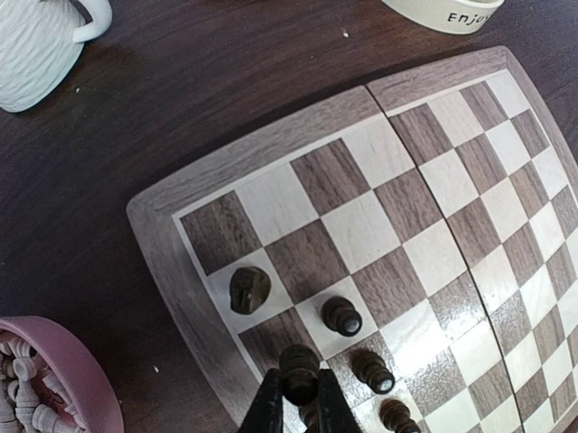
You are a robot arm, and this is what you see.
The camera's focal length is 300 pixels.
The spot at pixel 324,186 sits 14.4 cm from the camera.
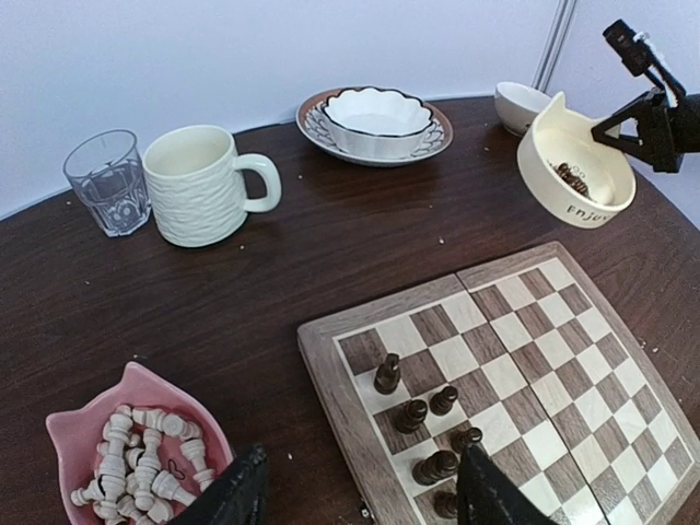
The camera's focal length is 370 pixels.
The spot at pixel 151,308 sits 29.2 cm from the camera.
